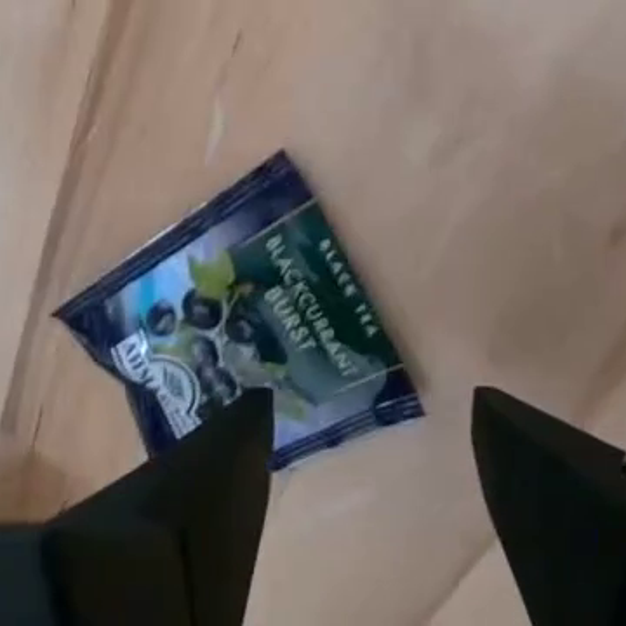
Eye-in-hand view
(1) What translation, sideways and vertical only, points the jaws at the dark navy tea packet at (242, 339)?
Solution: You point straight at the dark navy tea packet at (242, 339) after moving 3.0 cm left and 0.4 cm up.
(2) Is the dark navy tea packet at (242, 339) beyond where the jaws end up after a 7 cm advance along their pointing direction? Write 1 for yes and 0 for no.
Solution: 0
